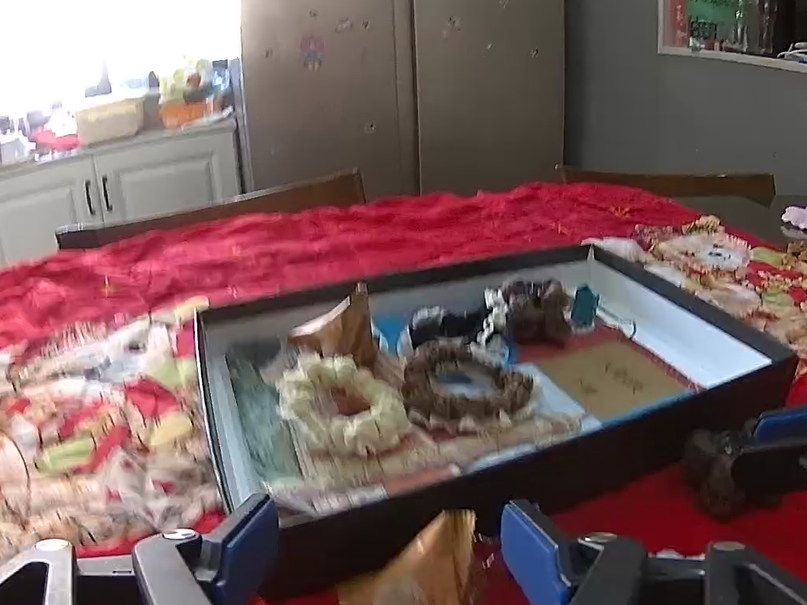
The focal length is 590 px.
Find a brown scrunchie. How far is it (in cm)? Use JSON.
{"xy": [439, 357], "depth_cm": 34.0}
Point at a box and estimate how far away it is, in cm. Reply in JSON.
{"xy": [338, 542], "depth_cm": 21.5}
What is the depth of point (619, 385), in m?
0.339
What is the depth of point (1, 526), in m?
0.249
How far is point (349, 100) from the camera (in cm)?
140.6
